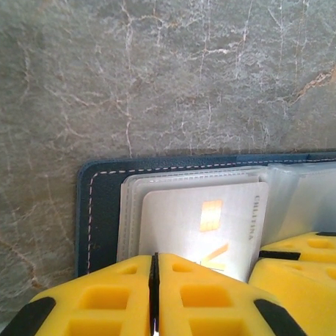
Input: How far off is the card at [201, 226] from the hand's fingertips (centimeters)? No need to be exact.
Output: 2 cm
